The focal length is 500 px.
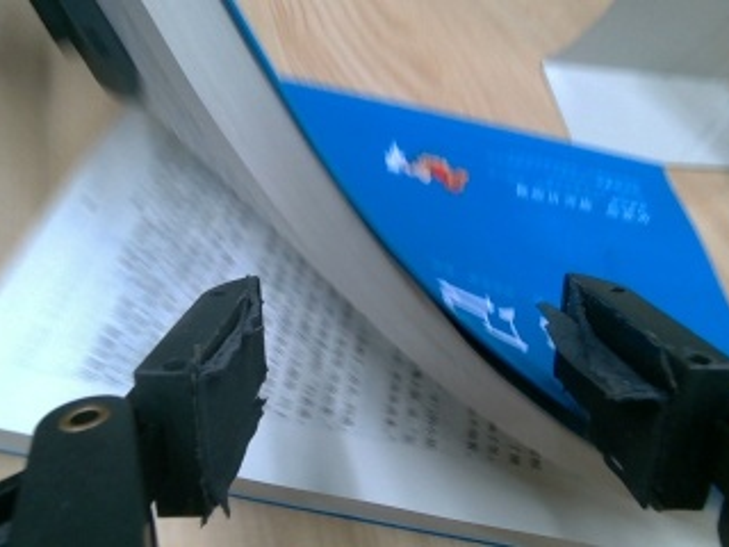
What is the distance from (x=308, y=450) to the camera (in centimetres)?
14.8

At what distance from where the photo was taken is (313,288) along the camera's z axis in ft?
0.598

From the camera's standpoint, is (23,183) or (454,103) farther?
(454,103)

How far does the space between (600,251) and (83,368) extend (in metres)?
0.180

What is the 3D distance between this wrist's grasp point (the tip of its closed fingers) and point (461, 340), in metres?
0.015

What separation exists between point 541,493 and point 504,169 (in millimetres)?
122

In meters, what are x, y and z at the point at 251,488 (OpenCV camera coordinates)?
(-0.033, 0.064, 0.147)

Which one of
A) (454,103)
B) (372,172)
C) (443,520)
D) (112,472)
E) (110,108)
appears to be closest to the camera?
(112,472)

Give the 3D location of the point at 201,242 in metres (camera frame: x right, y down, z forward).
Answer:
(-0.062, -0.012, 0.189)

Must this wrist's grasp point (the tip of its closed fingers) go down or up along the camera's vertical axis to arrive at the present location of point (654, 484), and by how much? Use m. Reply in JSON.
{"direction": "down", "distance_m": 0.024}

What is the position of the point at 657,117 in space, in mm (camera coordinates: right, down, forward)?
(177, -94, 294)

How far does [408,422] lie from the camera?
0.157 meters

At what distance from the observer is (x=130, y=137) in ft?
0.706

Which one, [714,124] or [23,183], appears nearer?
[23,183]

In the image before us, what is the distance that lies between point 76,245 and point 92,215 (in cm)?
1.5

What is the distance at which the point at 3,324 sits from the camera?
0.514 ft

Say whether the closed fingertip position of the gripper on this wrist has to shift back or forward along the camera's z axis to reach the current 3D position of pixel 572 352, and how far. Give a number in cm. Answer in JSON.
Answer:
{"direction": "back", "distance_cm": 2.7}

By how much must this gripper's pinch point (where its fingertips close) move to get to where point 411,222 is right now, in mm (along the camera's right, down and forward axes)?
(6, -24, 61)

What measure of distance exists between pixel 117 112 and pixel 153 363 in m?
0.211

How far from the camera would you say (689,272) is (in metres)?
0.183

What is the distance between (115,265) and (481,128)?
0.523 feet

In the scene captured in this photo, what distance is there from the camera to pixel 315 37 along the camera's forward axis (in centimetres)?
29.6

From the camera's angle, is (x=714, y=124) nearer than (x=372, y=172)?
No

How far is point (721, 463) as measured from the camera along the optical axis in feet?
0.219

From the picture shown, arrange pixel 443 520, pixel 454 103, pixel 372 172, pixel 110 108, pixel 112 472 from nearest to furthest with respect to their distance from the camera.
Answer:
pixel 112 472 < pixel 443 520 < pixel 372 172 < pixel 110 108 < pixel 454 103

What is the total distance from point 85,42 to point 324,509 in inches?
5.91

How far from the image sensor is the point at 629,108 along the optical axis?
0.295m
